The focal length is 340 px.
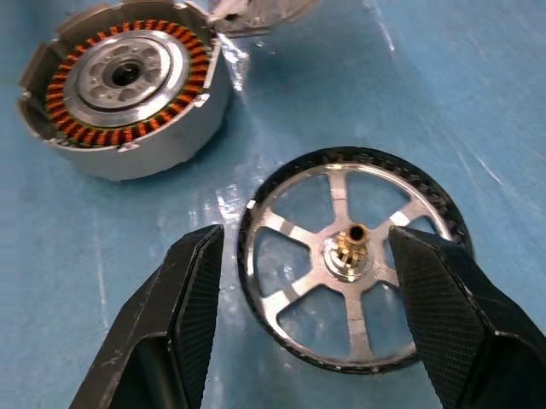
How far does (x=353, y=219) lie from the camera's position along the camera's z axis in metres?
0.15

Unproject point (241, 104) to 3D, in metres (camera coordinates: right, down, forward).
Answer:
(-0.016, -0.055, 0.179)

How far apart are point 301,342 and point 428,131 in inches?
4.62

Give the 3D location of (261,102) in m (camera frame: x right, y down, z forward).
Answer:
(-0.006, -0.056, 0.180)

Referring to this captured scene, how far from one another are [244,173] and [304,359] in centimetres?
8.5

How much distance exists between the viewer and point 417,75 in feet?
0.60

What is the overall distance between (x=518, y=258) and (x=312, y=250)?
0.275ft

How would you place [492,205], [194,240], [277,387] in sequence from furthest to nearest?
1. [492,205]
2. [277,387]
3. [194,240]

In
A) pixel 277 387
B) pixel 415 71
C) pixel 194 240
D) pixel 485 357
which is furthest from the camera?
pixel 415 71

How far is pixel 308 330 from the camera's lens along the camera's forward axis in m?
0.13

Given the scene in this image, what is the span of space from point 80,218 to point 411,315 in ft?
0.49

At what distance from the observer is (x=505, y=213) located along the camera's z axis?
0.15 metres

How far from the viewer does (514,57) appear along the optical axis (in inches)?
7.32

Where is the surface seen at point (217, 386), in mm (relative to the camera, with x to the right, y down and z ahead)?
(-20, 66, 126)

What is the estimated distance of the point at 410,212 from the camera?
0.463ft

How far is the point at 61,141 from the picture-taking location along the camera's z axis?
0.475 ft

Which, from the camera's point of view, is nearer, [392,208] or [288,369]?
[288,369]

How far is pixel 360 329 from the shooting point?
12.6cm

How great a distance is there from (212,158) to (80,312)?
3.53 inches

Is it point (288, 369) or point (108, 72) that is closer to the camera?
point (288, 369)

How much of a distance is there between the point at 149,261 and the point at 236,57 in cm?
12.2

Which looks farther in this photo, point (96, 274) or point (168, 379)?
point (96, 274)

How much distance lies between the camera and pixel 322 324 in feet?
0.43
